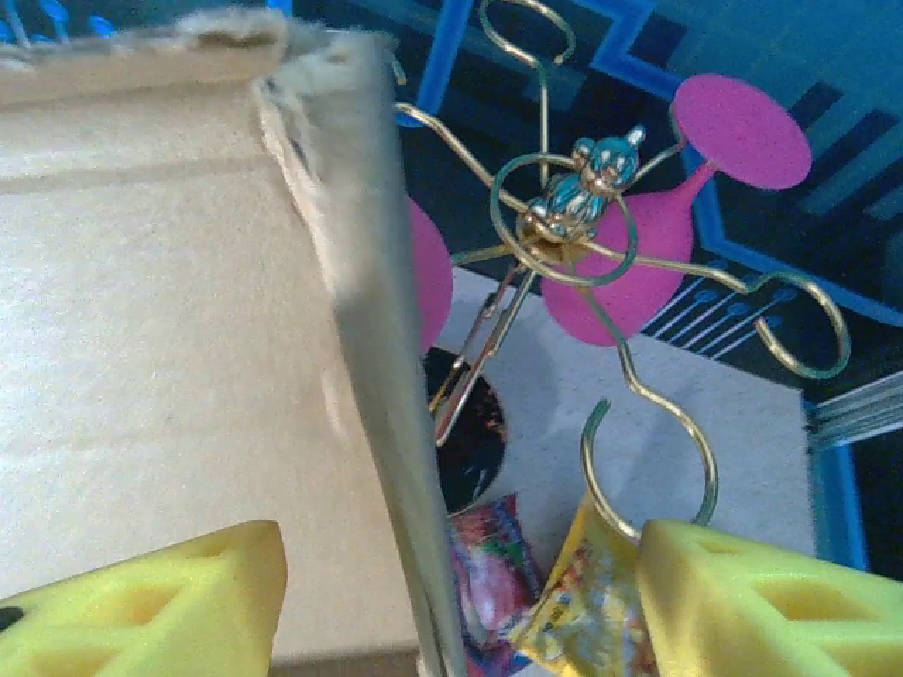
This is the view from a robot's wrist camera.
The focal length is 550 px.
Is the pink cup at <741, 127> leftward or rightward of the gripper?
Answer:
right
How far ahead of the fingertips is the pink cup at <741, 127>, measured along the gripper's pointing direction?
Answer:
22.4 cm
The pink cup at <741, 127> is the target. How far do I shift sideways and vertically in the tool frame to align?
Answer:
right 14.0 cm and up 4.8 cm
